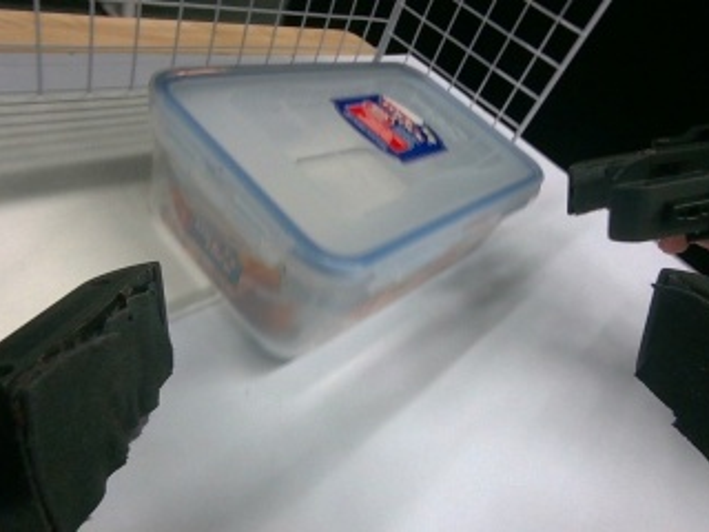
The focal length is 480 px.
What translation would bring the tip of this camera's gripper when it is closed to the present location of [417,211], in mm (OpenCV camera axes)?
(15, -30, 84)

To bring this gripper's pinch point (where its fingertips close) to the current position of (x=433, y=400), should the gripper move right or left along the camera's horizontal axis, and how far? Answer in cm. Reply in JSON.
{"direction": "right", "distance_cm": 2.9}

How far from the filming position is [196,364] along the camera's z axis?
0.671 feet

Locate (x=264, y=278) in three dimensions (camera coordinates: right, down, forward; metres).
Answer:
(-0.034, 0.005, 0.181)

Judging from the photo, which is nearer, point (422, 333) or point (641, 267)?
point (422, 333)

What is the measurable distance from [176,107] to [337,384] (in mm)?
137

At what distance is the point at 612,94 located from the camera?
628 mm

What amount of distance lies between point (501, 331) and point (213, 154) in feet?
0.671

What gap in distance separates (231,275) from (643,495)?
0.778ft

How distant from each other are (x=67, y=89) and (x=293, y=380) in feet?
0.690

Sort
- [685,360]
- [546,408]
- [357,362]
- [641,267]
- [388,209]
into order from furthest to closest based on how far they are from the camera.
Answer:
[641,267] → [546,408] → [357,362] → [388,209] → [685,360]

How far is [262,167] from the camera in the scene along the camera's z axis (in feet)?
0.588

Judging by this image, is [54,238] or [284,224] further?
[54,238]

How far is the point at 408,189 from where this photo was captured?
0.675ft

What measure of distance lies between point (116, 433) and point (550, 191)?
481mm

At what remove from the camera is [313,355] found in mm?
231

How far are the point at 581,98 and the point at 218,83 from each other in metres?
0.597

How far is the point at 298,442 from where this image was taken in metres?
0.198

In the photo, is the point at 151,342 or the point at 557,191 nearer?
the point at 151,342

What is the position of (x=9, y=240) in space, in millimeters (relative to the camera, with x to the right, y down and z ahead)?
(-140, -10, 195)

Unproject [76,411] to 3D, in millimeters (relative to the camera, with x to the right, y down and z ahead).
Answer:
(-36, 19, 62)

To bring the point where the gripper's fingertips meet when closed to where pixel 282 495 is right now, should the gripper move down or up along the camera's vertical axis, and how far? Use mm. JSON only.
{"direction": "down", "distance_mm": 79}

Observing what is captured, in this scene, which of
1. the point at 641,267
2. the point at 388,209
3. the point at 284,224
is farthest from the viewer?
the point at 641,267

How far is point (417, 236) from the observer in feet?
0.609

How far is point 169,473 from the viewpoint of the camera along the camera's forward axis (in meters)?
0.171

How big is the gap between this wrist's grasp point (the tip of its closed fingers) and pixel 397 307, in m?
0.165

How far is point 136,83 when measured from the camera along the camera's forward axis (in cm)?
31.0
